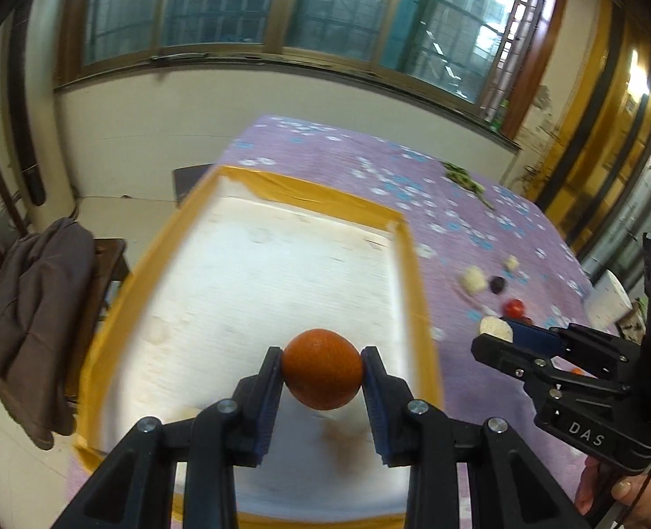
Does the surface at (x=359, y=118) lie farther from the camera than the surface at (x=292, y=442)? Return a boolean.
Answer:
True
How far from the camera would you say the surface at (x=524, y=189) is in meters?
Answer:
1.318 m.
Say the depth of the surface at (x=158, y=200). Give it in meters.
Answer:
1.413 m.
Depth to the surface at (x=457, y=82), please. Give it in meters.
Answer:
1.124 m.
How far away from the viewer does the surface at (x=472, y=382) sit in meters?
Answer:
0.220 m.
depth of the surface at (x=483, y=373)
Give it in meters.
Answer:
0.230 m.
